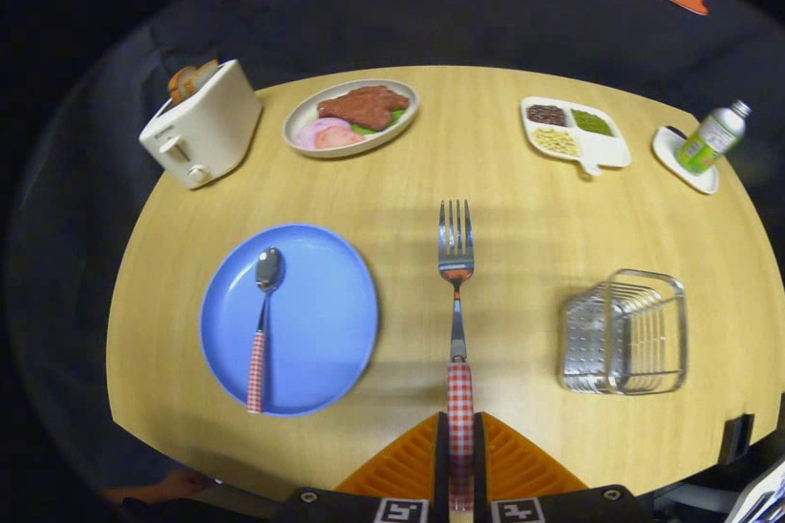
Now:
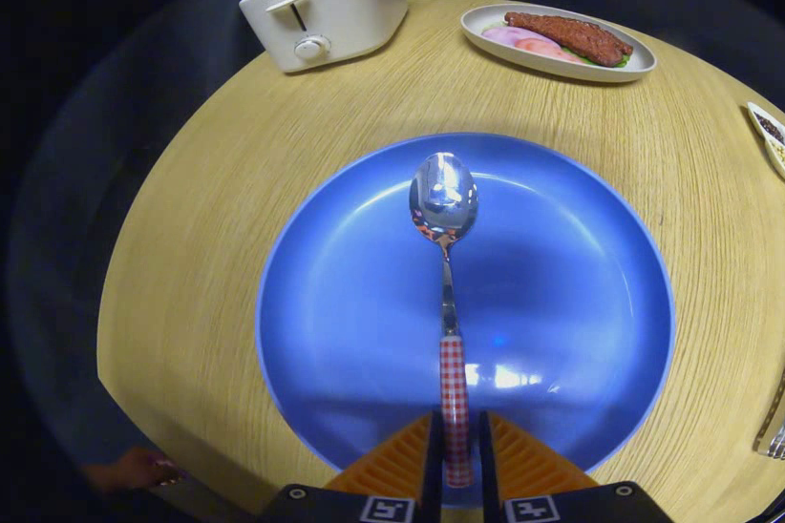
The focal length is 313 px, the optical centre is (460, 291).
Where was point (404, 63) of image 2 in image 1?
[254, 174]
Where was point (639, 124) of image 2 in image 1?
[393, 173]
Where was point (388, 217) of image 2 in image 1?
[250, 280]
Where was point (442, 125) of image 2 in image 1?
[273, 220]
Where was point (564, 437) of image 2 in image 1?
[349, 375]
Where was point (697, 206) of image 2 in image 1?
[432, 219]
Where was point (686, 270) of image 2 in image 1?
[419, 265]
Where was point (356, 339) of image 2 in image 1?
[247, 342]
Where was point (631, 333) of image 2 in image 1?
[368, 310]
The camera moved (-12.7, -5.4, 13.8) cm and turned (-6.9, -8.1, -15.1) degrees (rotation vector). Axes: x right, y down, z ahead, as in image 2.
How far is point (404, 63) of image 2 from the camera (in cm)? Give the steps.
Same point in image 1: (254, 174)
Lens distortion: too large to triangulate
Estimated depth ≈ 20.9 cm
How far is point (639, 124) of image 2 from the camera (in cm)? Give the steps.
Same point in image 1: (393, 173)
Lens distortion: too large to triangulate
Estimated depth ≈ 18.8 cm
